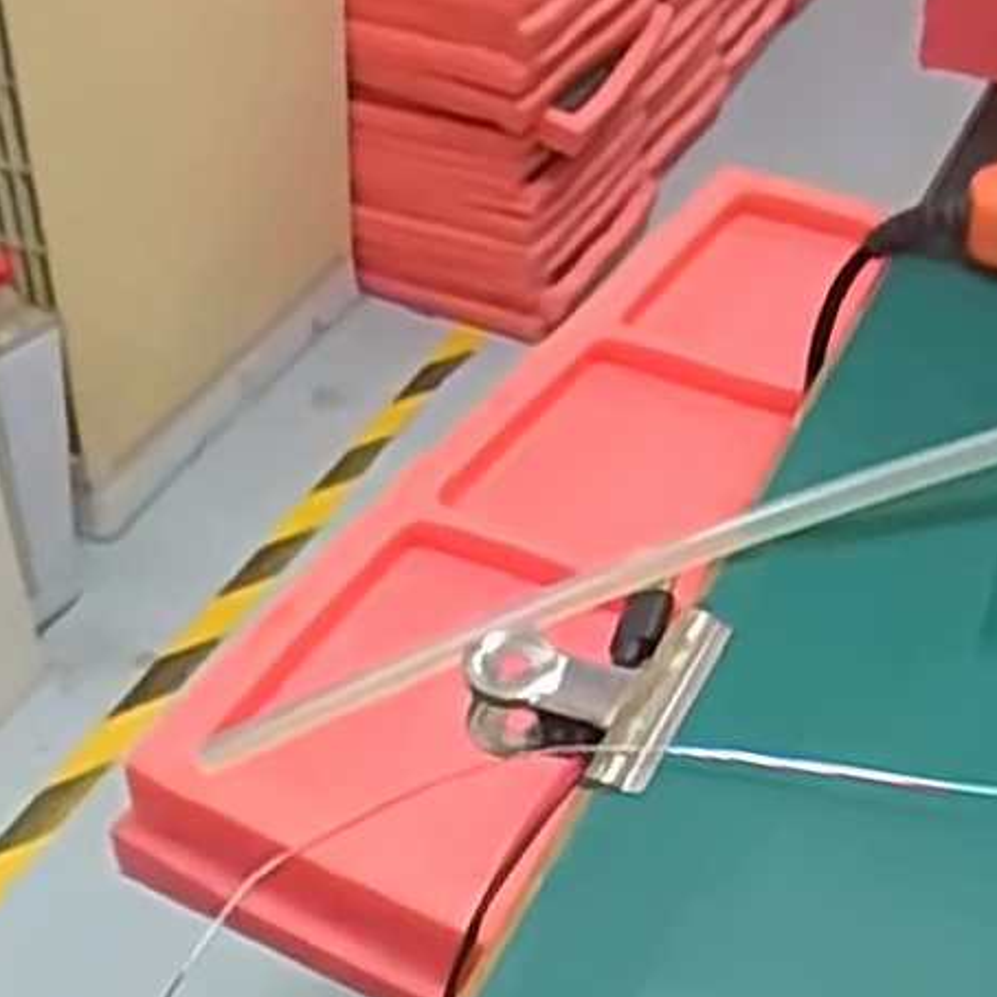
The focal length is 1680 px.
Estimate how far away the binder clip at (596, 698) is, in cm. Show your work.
Edge pixels: (464, 677), (727, 644)
True size ≈ 5.1 cm
Apparent size = sqrt((727 - 464)^2 + (677 - 644)^2) = 265 px
Depth = focal length * true size / apparent size = 1680 * 5.1 / 265 = 32.3 cm
